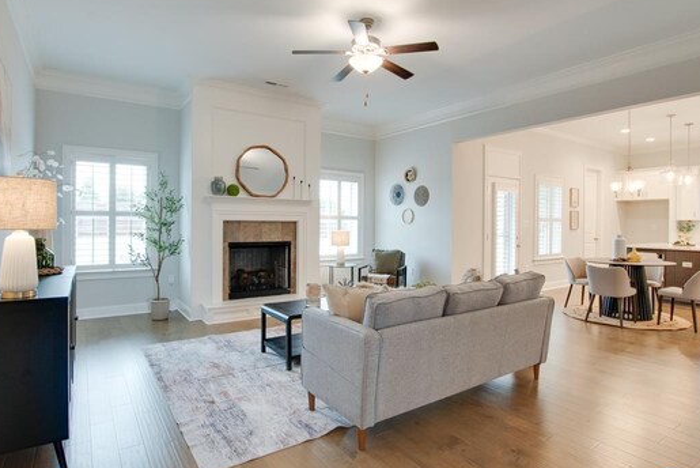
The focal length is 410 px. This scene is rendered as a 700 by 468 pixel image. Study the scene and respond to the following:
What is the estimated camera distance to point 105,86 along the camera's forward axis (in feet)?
18.0

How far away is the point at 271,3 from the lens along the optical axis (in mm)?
3473

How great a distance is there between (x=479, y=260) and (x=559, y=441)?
15.4ft

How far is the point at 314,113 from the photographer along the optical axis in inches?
253

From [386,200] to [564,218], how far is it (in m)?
3.84

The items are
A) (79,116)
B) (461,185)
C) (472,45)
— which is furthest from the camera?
(461,185)

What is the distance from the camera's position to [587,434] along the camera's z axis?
8.81 ft

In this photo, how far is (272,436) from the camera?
8.76 feet

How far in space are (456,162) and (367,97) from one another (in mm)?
1778

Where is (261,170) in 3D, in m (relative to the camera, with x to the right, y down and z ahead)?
(-1.27, -0.91, 5.94)

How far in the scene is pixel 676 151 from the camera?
9304 millimetres

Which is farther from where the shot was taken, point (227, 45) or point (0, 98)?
point (227, 45)

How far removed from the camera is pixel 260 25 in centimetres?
388

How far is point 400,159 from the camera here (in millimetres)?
7614

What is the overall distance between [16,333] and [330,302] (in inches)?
68.6

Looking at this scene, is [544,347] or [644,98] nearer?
[544,347]

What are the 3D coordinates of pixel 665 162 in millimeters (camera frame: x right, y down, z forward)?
(7340, -1668, 9604)

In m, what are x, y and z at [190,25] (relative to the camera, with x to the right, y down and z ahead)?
(-1.51, -1.98, 3.90)

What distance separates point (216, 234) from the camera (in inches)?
217

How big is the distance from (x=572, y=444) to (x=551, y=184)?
6735mm

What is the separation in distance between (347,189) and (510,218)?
3.06 metres

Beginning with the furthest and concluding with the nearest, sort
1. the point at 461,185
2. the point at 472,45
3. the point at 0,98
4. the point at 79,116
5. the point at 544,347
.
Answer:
the point at 461,185
the point at 79,116
the point at 472,45
the point at 544,347
the point at 0,98
